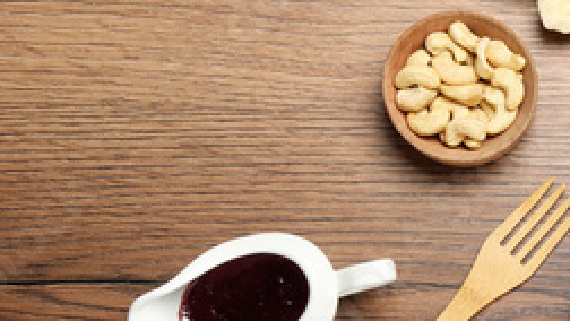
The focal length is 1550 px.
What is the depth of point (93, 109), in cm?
102.4
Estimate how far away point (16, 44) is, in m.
1.036
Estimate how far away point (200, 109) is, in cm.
101.9
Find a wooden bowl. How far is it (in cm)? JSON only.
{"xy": [435, 143], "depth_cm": 96.9}
